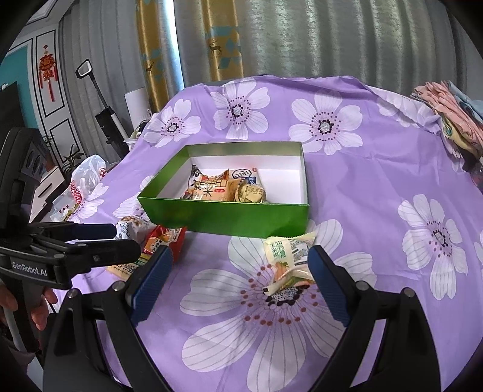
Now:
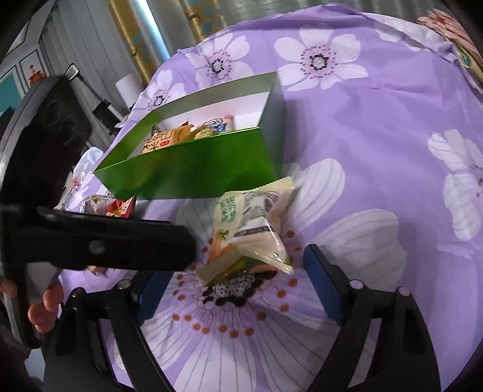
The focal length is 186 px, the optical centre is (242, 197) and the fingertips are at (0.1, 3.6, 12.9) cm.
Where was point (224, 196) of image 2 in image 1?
[270, 239]
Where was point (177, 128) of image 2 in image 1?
[229, 180]
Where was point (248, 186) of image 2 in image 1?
[288, 234]
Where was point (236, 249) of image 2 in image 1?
[292, 273]
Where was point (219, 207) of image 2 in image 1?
[269, 247]
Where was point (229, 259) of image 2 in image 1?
[286, 279]
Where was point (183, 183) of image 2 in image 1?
[232, 226]
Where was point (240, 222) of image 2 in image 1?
[293, 258]
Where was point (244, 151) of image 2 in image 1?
[292, 214]
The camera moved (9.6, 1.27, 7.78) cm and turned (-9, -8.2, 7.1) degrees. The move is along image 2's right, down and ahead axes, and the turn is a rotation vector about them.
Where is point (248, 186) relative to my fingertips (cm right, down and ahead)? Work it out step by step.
In image 1: (288, 234)
Lens distortion: small
With the camera's turn undone = (288, 234) rotated by (9, 8.2, -7.1) degrees = (319, 198)
Parallax in x = 319 − 248 = 71 px
Pixels from centre = 319 − 242 = 77 px
Depth = (focal length × move right − pixels from centre × move ahead) ÷ parallax = (186 × 9.6 − 77 × 7.78) ÷ 71 = (1785.6 − 599.06) ÷ 71 = 1186.54 ÷ 71 = 16.7 cm
Right of the camera = (x − centre x) × depth ÷ focal length = (248 − 242) × 16.7 ÷ 186 = 0.5 cm
Down from the camera = (y − centre y) × depth ÷ focal length = (186 − 197) × 16.7 ÷ 186 = -1.0 cm
From the fingertips = (right, down, depth) − fingertips = (0.5, -1.0, 16.7) − (0.1, 3.6, 12.9) = (0.4, -4.6, 3.8) cm
Between the fingers? no
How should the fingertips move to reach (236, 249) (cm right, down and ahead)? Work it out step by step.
In image 1: (292, 273)
Lens distortion: too large to triangulate
Depth by eye ≈ 10.9 cm
Right of the camera = (x − centre x) × depth ÷ focal length = (236 − 242) × 10.9 ÷ 186 = -0.4 cm
Down from the camera = (y − centre y) × depth ÷ focal length = (249 − 197) × 10.9 ÷ 186 = 3.0 cm
From the fingertips = (right, down, depth) − fingertips = (-0.4, 3.0, 10.9) − (0.1, 3.6, 12.9) = (-0.5, -0.6, -2.0) cm
Between the fingers? maybe
